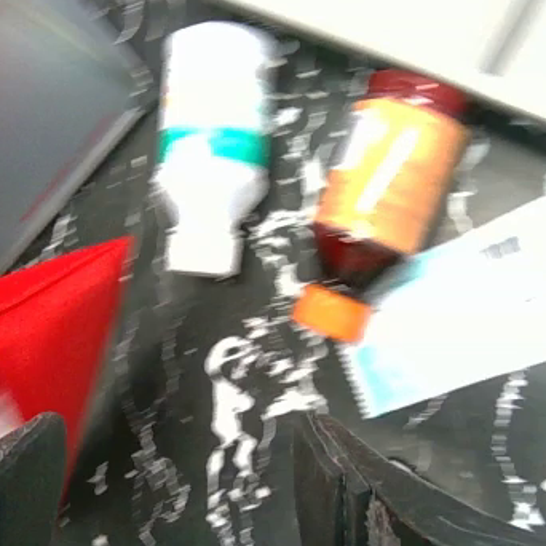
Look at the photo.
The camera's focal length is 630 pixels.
Tell me the distance between the camera and the white bottle at (x=216, y=104).
=> I'd estimate 0.255 m.
How far away is the orange-capped bottle at (x=407, y=136) from the hand's fingertips?
=> About 0.142 m.
In which direction and by how much should the end effector translate sideways to align with the white bottle at (x=216, y=104)?
=> Should be 0.013 m right.
